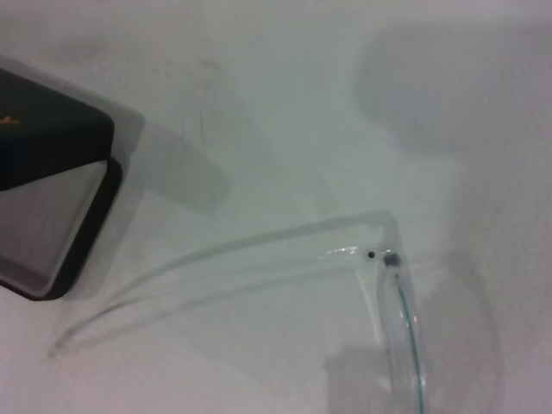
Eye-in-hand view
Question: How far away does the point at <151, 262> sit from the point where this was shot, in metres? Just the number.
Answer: 0.228

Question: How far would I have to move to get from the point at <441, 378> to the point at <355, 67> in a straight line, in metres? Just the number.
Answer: 0.134

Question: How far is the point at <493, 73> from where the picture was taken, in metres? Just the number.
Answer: 0.223

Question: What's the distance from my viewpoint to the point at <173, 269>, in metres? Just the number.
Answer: 0.226

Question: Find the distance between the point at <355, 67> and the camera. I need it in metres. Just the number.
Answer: 0.230

